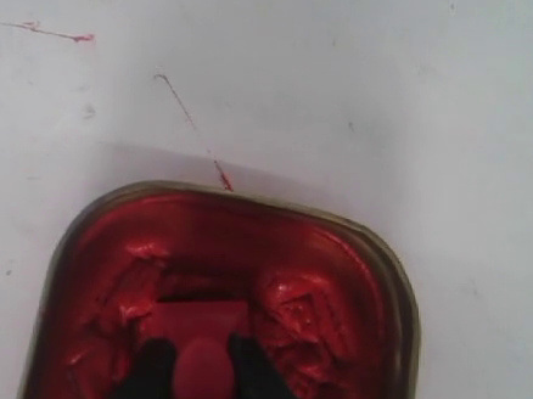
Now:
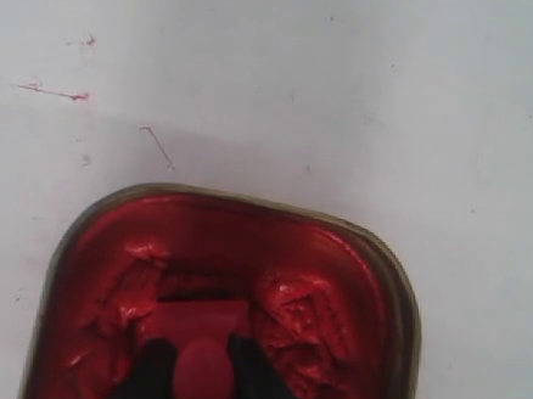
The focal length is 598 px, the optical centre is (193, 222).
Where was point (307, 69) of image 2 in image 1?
[350, 10]
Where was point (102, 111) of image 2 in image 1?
[110, 55]
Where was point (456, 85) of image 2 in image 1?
[526, 30]
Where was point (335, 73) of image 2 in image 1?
[383, 14]
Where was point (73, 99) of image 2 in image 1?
[76, 40]
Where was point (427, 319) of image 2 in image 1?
[492, 303]
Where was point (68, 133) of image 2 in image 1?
[70, 80]
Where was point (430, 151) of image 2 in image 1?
[495, 106]
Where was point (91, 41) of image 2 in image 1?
out of view
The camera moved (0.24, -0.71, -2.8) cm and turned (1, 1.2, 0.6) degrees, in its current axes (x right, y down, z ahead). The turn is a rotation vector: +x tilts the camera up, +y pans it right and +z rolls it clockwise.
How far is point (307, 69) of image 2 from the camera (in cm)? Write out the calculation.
Same point in image 1: (350, 10)
Lens distortion: small
Without the rotation = (350, 10) rotated by (-1, -1.2, -0.6) degrees = (334, 21)
Disparity in y = 21 - 69 = -48 px
Pixels from centre = 21 - 222 = -201 px
Depth = (focal length · move down - pixels from centre · move ahead) / disparity = (598 · (-0.71) - (-201) · (-2.8)) / (-48) = (-424.58 - 562.8) / (-48) = -987.38 / (-48) = 20.6 cm
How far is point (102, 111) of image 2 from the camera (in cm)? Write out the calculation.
Same point in image 1: (110, 55)
Lens distortion: small
Without the rotation = (110, 55) rotated by (-1, -1.2, -0.6) degrees = (96, 67)
Disparity in y = 67 - 111 = -44 px
Pixels from centre = 67 - 222 = -155 px
Depth = (focal length · move down - pixels from centre · move ahead) / disparity = (598 · (-0.71) - (-155) · (-2.8)) / (-44) = (-424.58 - 434) / (-44) = -858.58 / (-44) = 19.5 cm
